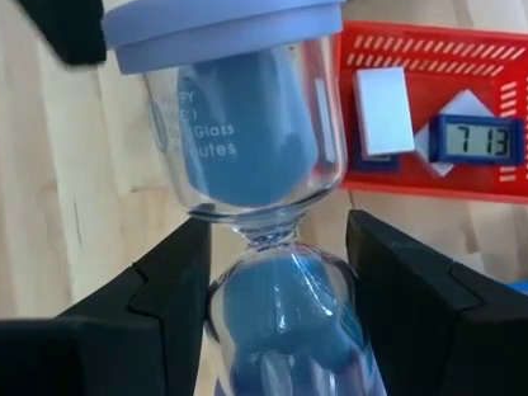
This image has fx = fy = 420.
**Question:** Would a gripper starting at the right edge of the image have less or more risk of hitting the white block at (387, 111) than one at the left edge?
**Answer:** More

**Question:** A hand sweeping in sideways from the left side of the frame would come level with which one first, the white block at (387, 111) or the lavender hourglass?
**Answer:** The lavender hourglass

